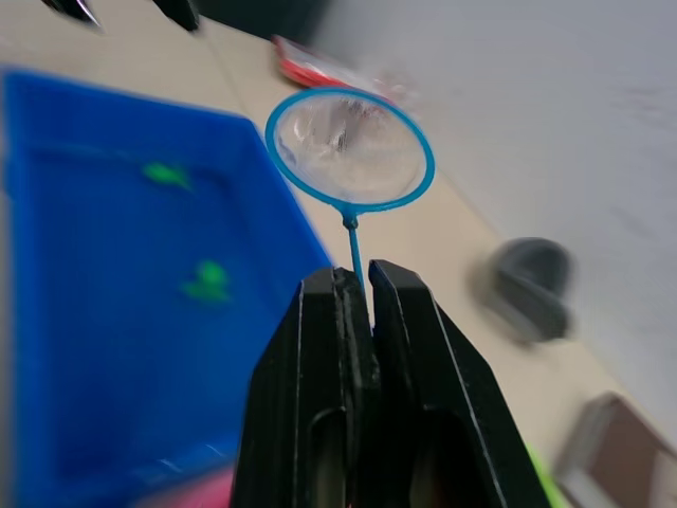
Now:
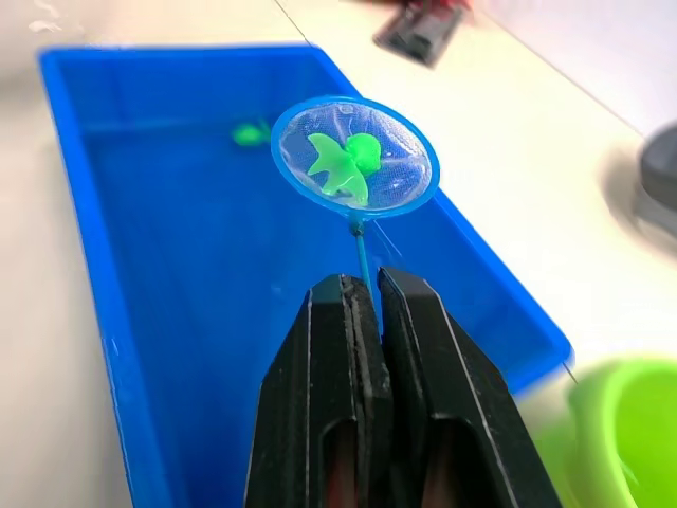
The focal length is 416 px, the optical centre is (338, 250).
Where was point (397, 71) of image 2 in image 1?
hidden
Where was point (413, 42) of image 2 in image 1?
hidden
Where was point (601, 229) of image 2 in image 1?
[458, 312]
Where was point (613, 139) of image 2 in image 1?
[480, 245]
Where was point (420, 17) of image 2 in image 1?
hidden
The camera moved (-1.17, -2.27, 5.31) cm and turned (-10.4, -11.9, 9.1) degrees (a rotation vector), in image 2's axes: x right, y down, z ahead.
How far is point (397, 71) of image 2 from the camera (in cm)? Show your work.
Same point in image 1: hidden, so can't triangulate
Depth ≈ 49.5 cm
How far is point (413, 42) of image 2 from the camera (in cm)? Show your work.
Same point in image 1: hidden, so can't triangulate
Depth ≈ 52.5 cm
